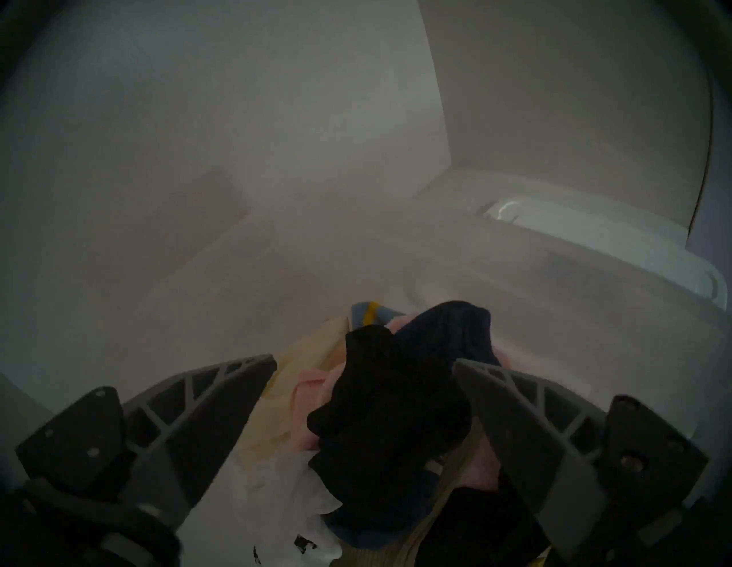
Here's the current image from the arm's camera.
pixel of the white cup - Not in the image
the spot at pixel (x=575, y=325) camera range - 30.7 centimetres
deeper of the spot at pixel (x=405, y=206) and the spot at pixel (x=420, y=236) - The spot at pixel (x=405, y=206)
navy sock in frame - Yes
